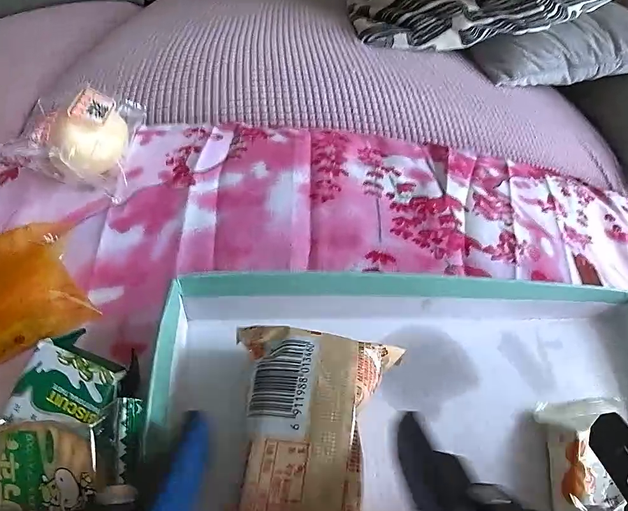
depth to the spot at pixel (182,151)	25.2 cm
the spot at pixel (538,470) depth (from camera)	14.6 cm
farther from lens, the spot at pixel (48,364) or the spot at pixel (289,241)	the spot at pixel (289,241)
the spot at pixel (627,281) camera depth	25.9 cm
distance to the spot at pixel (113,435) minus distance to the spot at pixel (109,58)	-24.7 cm
